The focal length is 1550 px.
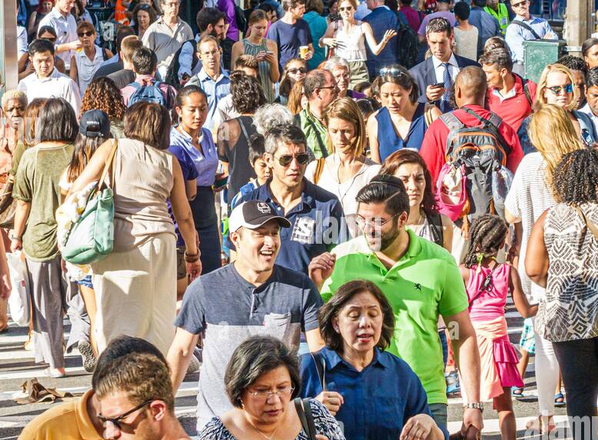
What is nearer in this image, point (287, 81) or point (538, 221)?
point (538, 221)

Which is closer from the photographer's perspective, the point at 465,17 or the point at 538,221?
the point at 538,221

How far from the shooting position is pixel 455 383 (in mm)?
10400

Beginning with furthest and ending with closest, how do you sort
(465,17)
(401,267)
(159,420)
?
(465,17) → (401,267) → (159,420)

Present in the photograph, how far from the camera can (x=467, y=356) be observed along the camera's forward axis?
6.91 m

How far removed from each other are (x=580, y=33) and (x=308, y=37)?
361cm

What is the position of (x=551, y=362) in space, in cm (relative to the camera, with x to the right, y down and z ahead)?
(146, 82, 891)

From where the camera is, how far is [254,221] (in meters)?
6.65

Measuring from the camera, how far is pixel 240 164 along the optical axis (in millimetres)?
11087

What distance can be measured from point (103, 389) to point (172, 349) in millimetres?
1790

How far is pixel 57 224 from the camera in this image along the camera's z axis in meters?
9.68

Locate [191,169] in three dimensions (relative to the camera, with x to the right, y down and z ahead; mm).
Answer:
(-740, -350, 10726)

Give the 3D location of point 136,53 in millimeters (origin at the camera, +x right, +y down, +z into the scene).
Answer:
(-1361, -1400, 13151)

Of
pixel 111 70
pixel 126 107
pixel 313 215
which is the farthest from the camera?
pixel 111 70

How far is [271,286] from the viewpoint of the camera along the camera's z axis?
6.64 m

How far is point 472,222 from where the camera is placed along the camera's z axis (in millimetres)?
8864

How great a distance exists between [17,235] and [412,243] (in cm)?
398

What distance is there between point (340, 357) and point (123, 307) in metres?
3.35

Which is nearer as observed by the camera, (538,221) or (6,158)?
(538,221)

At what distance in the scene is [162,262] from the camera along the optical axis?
359 inches

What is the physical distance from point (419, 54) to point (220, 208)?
6.46 m

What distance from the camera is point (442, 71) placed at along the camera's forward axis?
13369 millimetres

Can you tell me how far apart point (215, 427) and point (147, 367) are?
387mm
